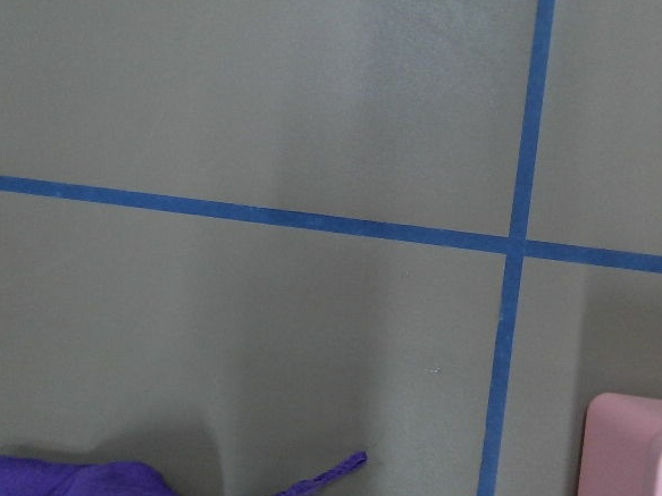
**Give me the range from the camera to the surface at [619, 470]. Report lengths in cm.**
23.7 cm.

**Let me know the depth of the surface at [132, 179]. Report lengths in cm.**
33.1 cm.

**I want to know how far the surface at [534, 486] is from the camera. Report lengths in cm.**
30.2 cm.

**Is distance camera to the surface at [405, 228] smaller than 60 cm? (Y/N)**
Y.

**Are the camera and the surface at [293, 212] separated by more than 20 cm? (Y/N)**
Y.

